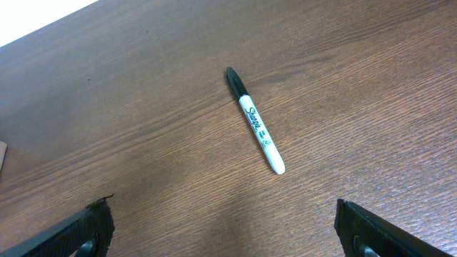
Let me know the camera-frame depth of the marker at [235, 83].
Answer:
25 centimetres
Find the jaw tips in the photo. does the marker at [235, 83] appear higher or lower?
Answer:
Higher
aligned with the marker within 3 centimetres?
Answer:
Yes
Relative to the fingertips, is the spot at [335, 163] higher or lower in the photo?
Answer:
Higher
